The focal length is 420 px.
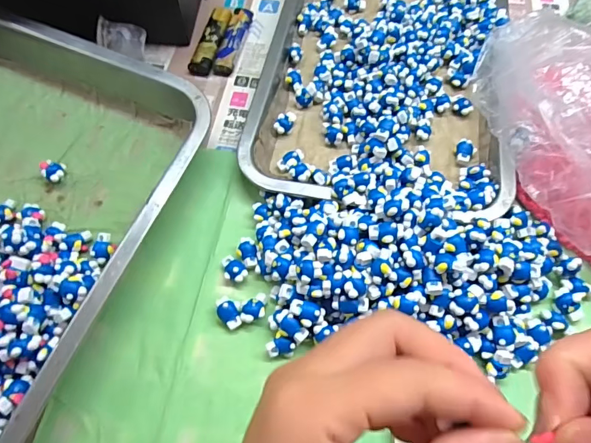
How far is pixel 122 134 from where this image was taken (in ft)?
1.162

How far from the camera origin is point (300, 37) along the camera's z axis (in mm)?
409

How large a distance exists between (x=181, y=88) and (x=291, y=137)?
0.313 ft

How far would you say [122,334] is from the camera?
0.937 ft

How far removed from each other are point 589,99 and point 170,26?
0.342 m

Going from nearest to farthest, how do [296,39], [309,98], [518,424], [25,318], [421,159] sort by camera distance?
[518,424] → [25,318] → [421,159] → [309,98] → [296,39]

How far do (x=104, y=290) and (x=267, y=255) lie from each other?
10.2cm

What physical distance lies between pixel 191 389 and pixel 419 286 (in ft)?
0.524

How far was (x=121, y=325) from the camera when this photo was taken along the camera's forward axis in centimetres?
28.9

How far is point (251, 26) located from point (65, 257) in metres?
0.276

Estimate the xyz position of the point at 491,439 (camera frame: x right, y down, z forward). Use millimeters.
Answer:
(66, 74, 142)

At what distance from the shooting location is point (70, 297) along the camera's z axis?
26.2 centimetres

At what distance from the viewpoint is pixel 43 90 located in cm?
36.3

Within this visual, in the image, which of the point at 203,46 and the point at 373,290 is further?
the point at 203,46

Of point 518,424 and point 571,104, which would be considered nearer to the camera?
point 518,424

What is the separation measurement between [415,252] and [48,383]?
8.78 inches

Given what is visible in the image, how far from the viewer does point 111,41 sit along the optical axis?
1.211 feet

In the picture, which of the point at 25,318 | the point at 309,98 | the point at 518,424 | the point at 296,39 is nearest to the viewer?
the point at 518,424

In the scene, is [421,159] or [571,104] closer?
[571,104]

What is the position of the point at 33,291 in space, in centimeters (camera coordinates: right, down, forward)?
(-16.4, 4.4, 26.9)

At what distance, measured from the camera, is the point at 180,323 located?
0.288 meters

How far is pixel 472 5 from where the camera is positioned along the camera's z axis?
1.320ft

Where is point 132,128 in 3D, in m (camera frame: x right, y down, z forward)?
(-0.136, -0.078, 0.356)
